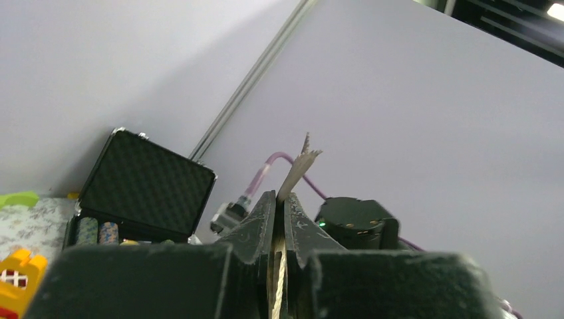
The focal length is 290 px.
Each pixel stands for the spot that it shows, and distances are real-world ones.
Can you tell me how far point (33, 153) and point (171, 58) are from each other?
35.4cm

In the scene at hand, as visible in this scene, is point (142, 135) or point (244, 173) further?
point (244, 173)

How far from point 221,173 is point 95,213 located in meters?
0.386

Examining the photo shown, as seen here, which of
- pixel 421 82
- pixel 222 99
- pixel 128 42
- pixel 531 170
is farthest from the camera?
pixel 222 99

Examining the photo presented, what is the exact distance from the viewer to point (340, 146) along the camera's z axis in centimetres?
81.1

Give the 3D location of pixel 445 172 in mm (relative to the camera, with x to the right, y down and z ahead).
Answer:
(403, 25, 708)

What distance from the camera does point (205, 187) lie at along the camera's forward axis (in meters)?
0.826

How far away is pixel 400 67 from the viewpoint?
77.6 centimetres

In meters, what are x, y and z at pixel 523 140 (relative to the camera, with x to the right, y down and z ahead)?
(0.555, -0.051, 0.652)

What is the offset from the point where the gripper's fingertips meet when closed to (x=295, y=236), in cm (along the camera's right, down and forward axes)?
(0.6, 0.4, -6.3)

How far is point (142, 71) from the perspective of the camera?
2.138 feet

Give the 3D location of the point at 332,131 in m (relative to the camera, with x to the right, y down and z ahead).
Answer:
(0.141, -0.088, 0.826)

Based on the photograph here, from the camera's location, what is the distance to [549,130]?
0.637 meters

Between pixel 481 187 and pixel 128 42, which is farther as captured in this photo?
pixel 481 187

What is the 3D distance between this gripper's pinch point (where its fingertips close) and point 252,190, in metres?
0.146

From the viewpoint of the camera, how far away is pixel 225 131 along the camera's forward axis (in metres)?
0.961

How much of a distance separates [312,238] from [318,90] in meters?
0.812

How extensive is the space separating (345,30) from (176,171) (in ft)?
2.073

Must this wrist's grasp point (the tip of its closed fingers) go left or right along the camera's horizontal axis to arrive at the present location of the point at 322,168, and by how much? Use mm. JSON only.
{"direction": "right", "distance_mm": 116}

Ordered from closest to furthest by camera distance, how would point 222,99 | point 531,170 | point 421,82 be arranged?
point 531,170
point 421,82
point 222,99

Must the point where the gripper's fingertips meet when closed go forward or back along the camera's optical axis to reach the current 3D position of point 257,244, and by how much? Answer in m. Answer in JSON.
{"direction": "back", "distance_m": 0.070}

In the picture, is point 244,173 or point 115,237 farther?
point 244,173

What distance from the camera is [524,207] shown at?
0.639 m

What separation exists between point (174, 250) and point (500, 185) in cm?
81.6

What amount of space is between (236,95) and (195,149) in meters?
0.231

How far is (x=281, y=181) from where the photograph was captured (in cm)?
86.8

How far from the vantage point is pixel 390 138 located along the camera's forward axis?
2.510 ft
